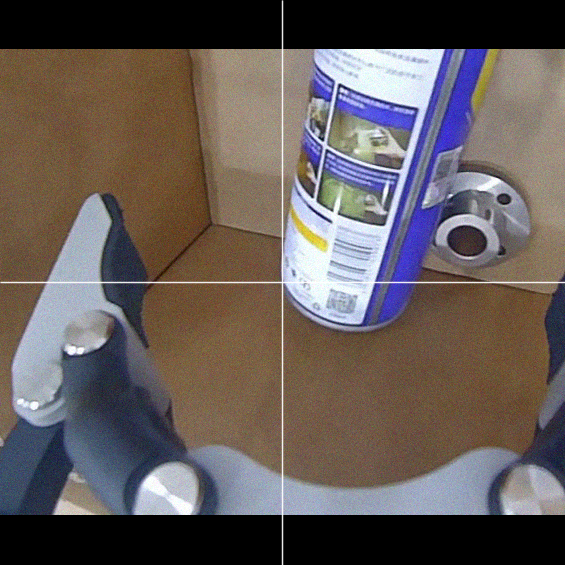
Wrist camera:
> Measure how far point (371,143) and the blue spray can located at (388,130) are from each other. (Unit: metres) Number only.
0.008
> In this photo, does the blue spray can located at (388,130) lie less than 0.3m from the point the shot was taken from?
yes
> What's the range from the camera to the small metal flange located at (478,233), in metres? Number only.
0.214
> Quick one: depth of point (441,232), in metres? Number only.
0.214
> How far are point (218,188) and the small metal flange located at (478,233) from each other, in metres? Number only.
0.148
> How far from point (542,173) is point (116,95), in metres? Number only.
0.187
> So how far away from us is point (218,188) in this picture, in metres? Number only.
0.283
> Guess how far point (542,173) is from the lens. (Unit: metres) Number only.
0.197
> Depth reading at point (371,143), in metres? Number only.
0.155
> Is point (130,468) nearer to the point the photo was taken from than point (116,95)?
yes
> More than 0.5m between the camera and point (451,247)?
no
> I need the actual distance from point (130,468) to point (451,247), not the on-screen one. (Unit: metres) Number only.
0.180
